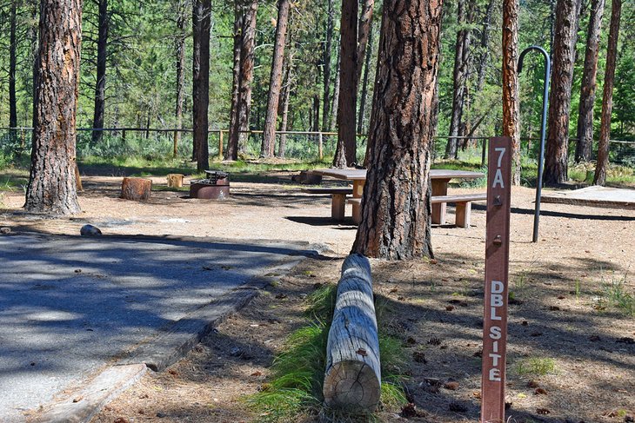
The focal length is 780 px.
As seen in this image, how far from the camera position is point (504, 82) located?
1645cm

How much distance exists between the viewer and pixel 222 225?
10625 millimetres

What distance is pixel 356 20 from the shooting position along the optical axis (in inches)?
764

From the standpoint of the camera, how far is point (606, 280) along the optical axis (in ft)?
23.8

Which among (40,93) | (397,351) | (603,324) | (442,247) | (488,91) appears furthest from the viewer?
(488,91)

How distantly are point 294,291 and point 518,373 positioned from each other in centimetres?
241

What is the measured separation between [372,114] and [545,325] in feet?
9.26

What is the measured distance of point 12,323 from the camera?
4.95 m

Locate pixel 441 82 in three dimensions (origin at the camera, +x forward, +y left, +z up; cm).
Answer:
(5556, -881, 915)

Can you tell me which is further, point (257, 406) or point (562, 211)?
point (562, 211)

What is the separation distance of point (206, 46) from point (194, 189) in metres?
7.85

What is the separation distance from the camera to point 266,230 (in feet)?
33.7

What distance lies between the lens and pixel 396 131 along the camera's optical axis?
7242mm

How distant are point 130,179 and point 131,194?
260 mm

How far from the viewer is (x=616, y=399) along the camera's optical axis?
13.3 ft

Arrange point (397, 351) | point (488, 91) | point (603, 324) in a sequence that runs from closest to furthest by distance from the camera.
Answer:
point (397, 351)
point (603, 324)
point (488, 91)

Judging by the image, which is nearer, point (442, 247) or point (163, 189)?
point (442, 247)

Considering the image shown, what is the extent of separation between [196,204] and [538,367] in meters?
9.40

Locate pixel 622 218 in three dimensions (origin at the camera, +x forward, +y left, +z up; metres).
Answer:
(12.28, -4.79, -0.11)

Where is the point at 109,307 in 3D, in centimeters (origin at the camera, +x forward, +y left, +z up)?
(550, 147, -68)

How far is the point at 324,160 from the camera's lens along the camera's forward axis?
27594 mm

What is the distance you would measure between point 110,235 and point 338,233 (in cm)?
294

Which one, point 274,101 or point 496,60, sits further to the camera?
point 496,60
